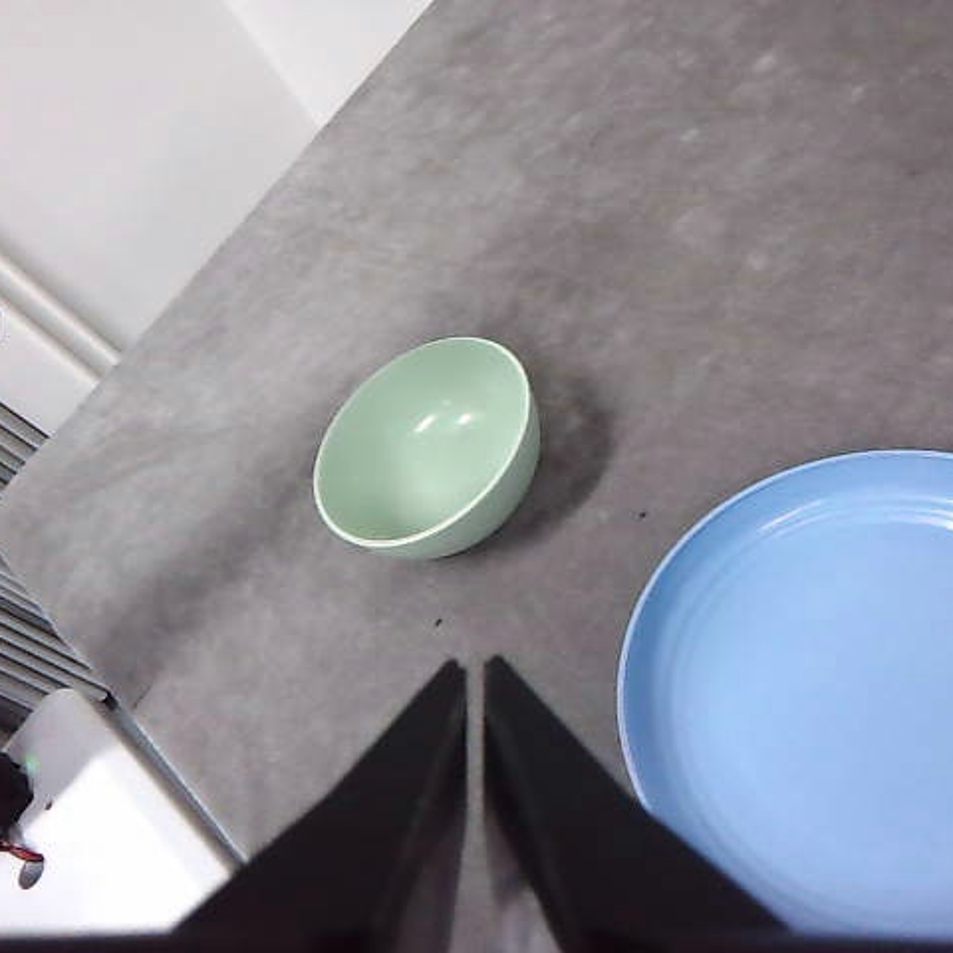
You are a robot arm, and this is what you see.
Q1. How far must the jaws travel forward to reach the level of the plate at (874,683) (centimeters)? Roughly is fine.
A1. Looking down the gripper's axis, the fingertips are behind the plate at (874,683) by 20 cm.

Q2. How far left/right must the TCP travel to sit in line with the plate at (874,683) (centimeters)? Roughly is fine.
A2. To be in line with the plate at (874,683), the fingertips should slide 16 cm right.

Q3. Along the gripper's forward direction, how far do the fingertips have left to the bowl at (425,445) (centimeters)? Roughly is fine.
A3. The axial distance from the jaws to the bowl at (425,445) is 42 cm.

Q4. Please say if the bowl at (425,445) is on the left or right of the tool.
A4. With respect to the fingers, the bowl at (425,445) is located on the left.

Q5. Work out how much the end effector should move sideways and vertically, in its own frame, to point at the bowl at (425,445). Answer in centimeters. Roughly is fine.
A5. In the end effector's frame, pointing the fingers straight at the bowl at (425,445) calls for a shift of 3 cm left and 11 cm down.

